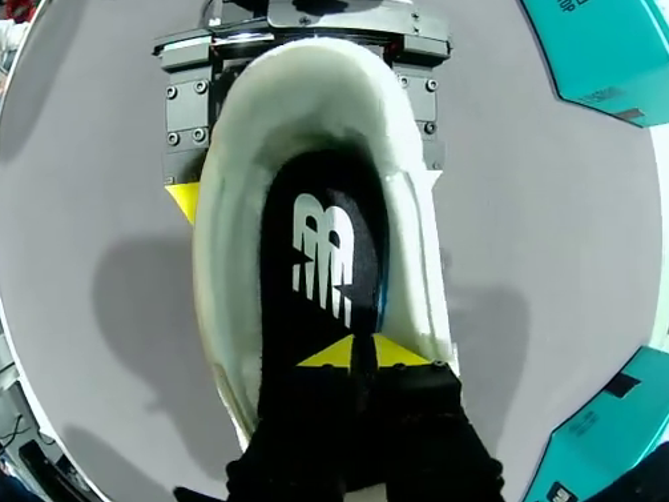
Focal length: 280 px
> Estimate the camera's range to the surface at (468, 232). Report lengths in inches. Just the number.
7.0
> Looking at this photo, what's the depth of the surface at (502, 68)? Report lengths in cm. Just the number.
17.1
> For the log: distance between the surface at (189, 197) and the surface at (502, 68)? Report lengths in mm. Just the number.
249
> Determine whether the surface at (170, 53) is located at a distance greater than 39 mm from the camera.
Yes.
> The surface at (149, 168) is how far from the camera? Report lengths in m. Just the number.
0.148
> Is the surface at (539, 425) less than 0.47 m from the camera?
Yes.
